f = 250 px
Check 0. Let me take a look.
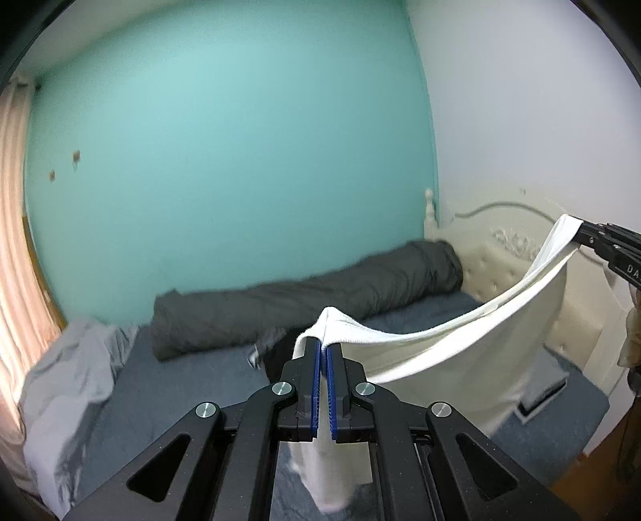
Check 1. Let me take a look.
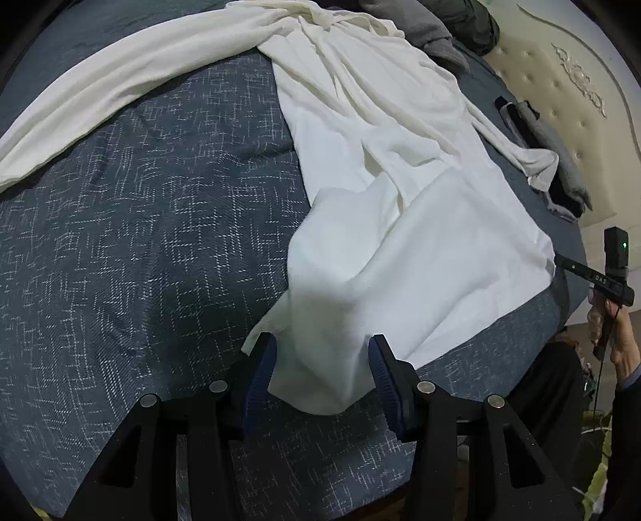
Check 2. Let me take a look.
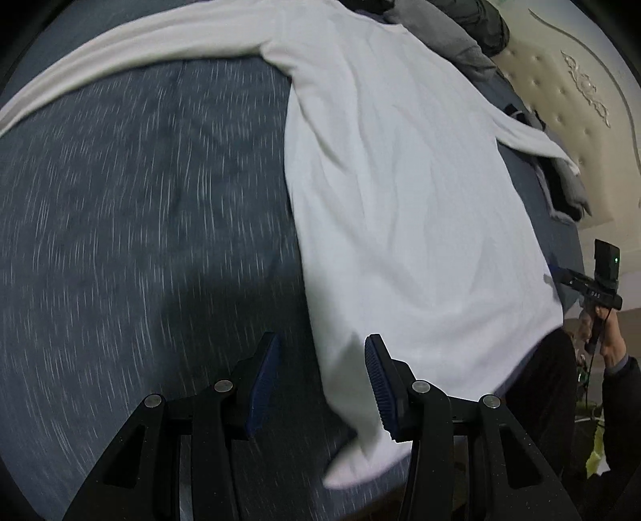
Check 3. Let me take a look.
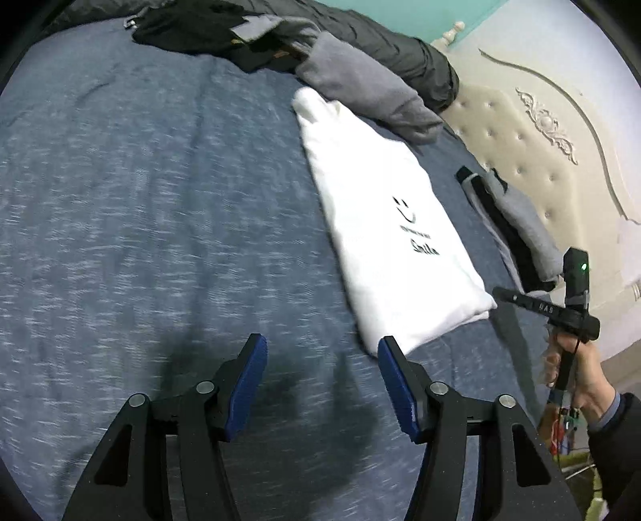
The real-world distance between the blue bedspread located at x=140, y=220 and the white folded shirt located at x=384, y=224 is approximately 0.20m.
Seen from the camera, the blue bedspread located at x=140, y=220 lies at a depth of 0.13m.
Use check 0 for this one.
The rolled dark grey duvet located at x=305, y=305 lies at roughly 1.22m from the camera.
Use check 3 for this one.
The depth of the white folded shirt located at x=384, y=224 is 0.23m.
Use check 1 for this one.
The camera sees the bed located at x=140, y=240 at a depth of 0.11m.
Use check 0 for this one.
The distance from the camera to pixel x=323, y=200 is 1.31m.
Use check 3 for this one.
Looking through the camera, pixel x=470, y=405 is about 0.07m away.
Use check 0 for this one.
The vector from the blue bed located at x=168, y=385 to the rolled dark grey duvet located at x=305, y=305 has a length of 0.77m.
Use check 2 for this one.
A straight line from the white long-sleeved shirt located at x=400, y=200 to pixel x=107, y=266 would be 0.24m long.
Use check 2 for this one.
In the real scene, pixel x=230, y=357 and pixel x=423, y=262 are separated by 0.17m, point to point.
